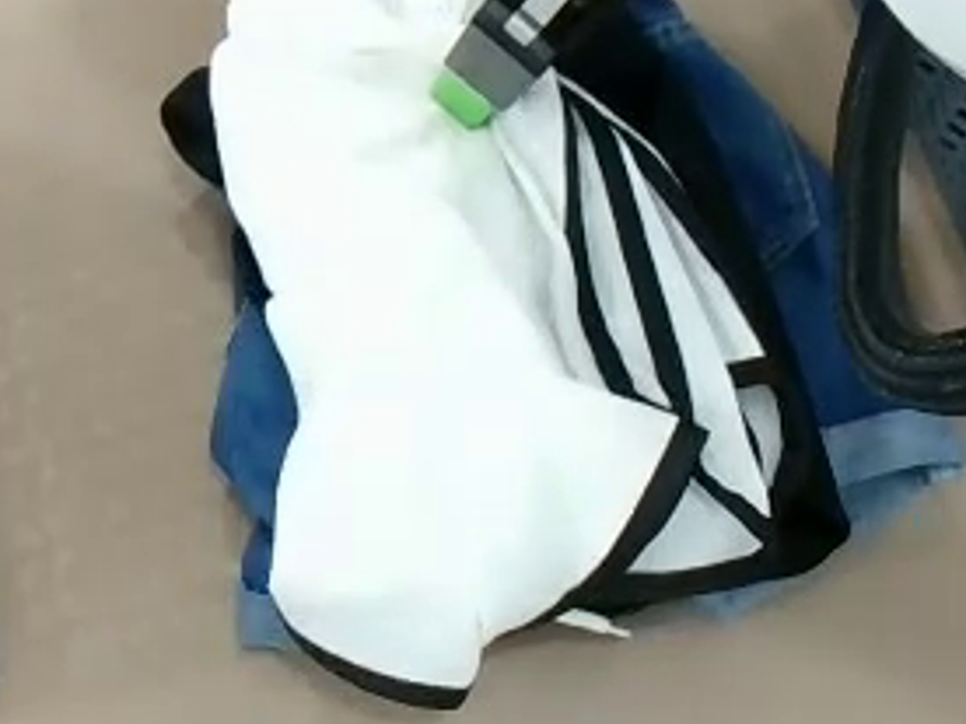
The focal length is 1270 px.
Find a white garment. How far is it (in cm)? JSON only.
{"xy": [467, 470], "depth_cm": 40.0}
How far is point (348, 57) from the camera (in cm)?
43.5
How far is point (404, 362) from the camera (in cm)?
40.9
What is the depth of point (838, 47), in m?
0.567
